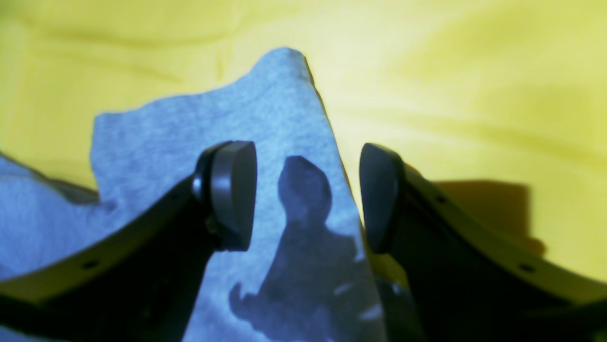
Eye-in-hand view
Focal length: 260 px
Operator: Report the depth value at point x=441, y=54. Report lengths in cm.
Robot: 14 cm, roughly.
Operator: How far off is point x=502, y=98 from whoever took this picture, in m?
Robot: 0.13 m from the camera.
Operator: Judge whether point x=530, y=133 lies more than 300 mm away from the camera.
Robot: No.
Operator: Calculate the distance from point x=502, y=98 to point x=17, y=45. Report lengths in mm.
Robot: Close to 401 mm.
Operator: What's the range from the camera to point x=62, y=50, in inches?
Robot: Roughly 9 in.
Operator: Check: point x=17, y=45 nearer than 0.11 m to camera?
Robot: No.
